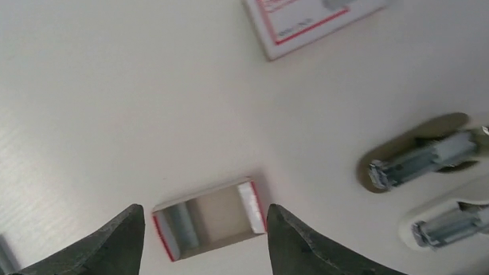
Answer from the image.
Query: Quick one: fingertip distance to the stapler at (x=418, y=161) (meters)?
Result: 0.14 m, roughly.
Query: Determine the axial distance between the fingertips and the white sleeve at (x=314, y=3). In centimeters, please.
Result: About 10 cm, forward only.
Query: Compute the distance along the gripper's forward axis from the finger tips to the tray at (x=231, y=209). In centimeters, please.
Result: About 4 cm along the axis.
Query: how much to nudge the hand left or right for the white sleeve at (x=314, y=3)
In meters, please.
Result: Around 0.06 m to the right.
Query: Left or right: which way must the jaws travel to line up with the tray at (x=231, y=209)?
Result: From what I can see, right.
